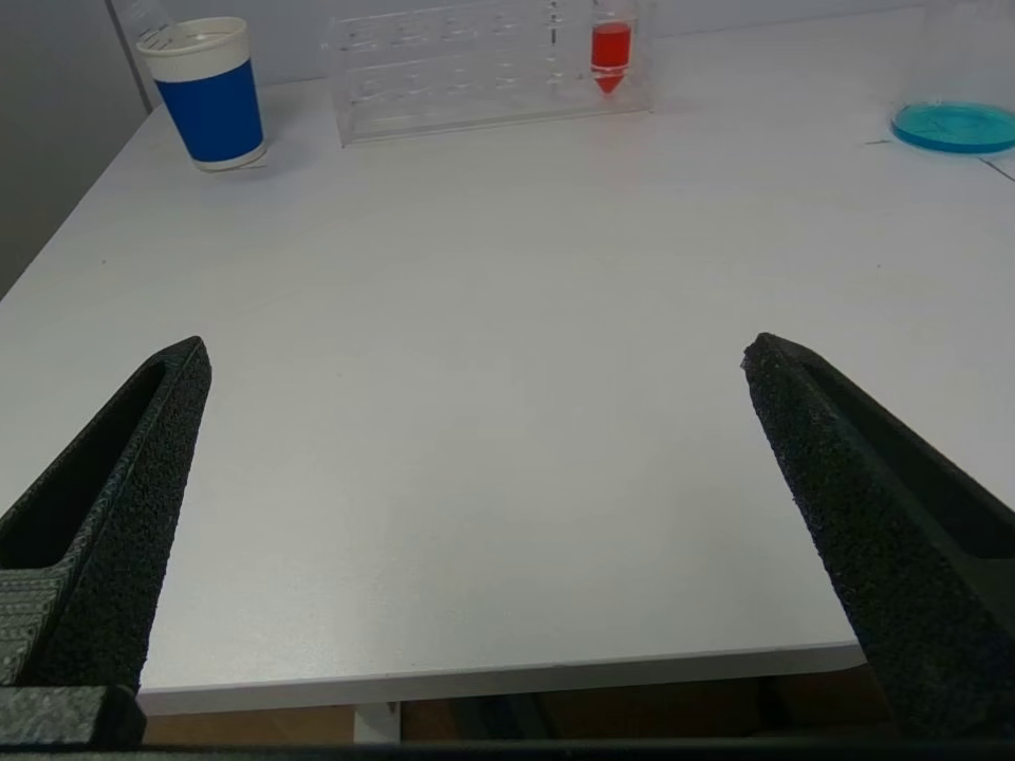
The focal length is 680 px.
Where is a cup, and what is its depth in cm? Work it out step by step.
Position in the image: (195, 56)
Opposite edges: (170, 114), (252, 73)
Apparent span = sqrt((252 - 170)**2 + (114 - 73)**2) = 92 px
Physical span ~ 6.7 cm
Depth = focal length * physical span / apparent span = 680 * 6.7 / 92 = 49.5 cm
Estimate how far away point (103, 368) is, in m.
0.356
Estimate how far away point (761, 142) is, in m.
0.456
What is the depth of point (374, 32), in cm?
64.5
